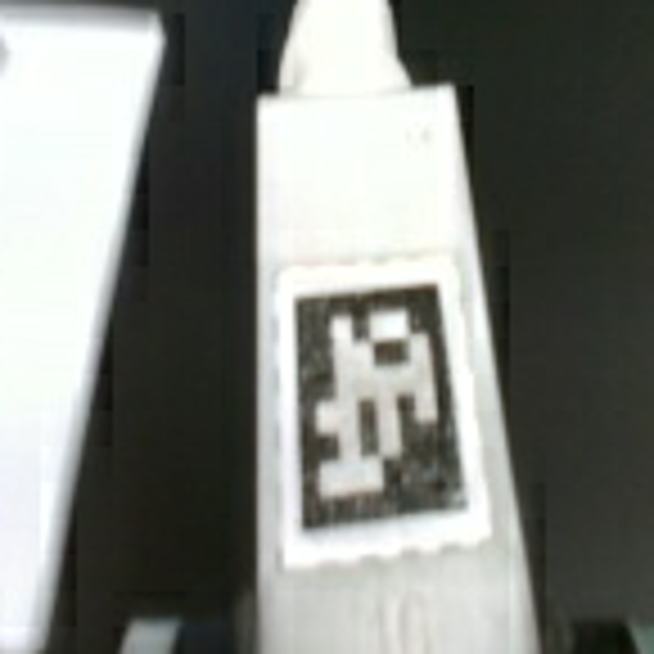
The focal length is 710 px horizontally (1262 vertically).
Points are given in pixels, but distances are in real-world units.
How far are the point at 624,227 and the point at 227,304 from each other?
10.7 centimetres

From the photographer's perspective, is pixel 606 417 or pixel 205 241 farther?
pixel 205 241

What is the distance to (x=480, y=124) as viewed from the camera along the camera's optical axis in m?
0.207

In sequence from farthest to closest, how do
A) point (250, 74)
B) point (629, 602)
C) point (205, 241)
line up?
point (250, 74) > point (205, 241) > point (629, 602)

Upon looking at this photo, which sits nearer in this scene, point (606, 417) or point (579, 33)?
point (606, 417)

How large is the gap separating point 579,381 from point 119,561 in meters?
0.110

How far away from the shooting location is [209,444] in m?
0.169

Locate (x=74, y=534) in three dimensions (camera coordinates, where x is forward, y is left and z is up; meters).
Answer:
(0.162, 0.056, -0.026)

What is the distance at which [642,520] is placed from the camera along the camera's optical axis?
157mm

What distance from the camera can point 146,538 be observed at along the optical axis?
16.1cm

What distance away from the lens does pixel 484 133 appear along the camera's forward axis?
0.674 ft

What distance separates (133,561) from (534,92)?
0.446 ft

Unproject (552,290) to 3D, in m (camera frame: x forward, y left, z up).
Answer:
(0.183, -0.059, 0.005)

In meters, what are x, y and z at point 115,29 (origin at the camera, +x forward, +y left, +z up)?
(0.231, 0.067, 0.053)

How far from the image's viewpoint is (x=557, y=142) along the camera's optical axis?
0.203 metres

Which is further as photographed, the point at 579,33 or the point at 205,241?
the point at 579,33

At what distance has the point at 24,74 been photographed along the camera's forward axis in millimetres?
223

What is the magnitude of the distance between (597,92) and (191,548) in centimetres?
14.0

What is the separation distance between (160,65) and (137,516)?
92mm

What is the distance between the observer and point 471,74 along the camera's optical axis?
216 mm

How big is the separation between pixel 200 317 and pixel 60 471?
38 mm

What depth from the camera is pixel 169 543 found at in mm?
161

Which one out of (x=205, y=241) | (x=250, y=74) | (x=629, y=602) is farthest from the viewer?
(x=250, y=74)
